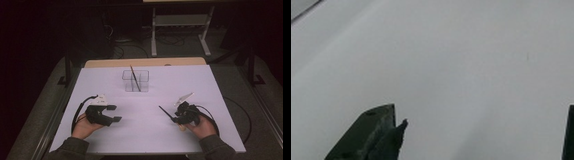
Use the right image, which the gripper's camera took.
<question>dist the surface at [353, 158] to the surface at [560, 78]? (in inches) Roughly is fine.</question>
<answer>7</answer>
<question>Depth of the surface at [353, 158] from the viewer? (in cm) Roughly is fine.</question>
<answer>7</answer>
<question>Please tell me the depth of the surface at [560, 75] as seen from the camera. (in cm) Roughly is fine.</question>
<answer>22</answer>
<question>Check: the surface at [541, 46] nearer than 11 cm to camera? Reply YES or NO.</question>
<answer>NO.</answer>
